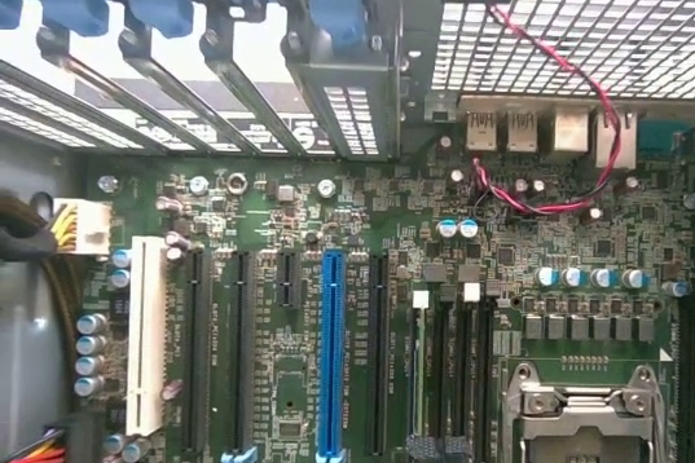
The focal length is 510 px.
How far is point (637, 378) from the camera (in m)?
0.237
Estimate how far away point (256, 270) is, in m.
0.234
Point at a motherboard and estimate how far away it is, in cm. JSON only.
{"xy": [341, 312], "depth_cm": 22.9}
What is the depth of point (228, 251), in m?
0.234
